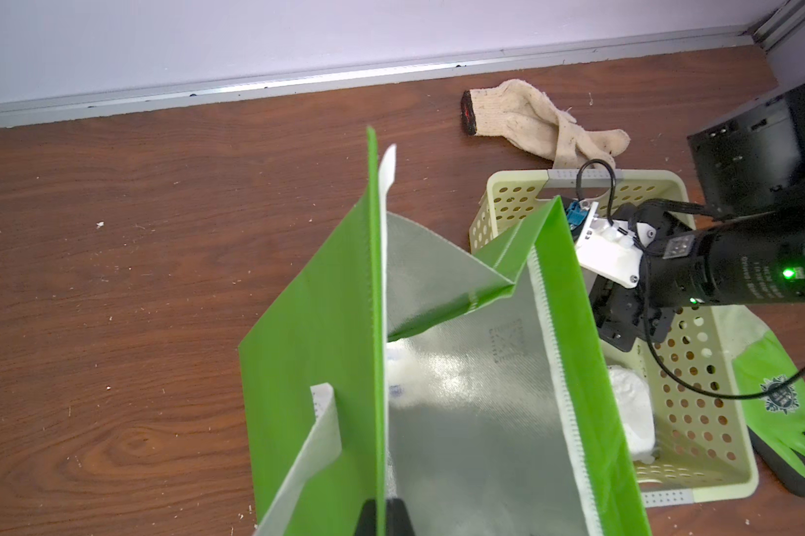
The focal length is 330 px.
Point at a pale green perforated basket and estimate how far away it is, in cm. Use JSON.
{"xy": [702, 468], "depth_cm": 32.2}
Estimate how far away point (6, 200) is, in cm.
38.0
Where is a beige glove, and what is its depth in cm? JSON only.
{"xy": [512, 111], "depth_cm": 43.6}
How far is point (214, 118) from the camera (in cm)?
42.2
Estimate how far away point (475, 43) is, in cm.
45.6
